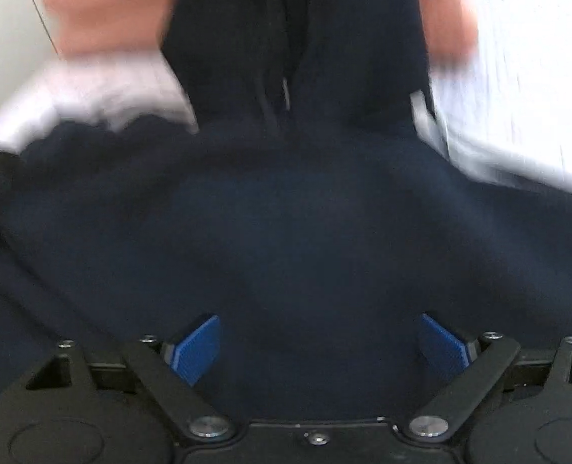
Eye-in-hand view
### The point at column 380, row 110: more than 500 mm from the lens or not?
No

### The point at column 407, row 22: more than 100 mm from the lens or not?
Yes

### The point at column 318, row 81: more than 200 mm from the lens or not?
Yes

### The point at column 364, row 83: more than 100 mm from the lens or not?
Yes

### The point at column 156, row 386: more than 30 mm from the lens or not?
Yes

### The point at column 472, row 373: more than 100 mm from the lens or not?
No

